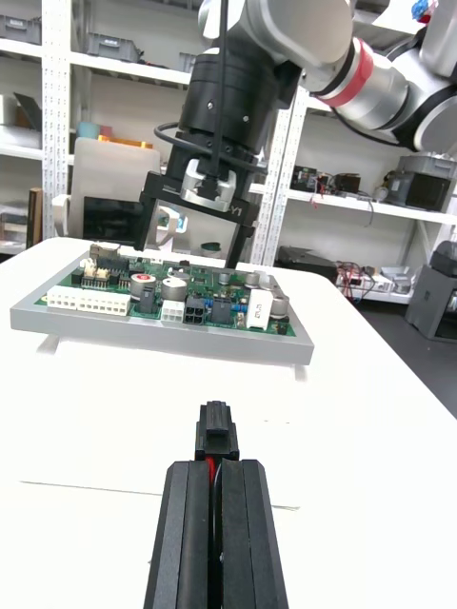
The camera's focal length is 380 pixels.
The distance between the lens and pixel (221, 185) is 28.4 centimeters.
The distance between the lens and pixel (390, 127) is 43.8 centimeters.
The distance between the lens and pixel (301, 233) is 301.6 centimeters.
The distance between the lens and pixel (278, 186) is 251.6 centimeters.
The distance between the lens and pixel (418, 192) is 269.2 centimeters.
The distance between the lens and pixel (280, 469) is 34.4 centimeters.
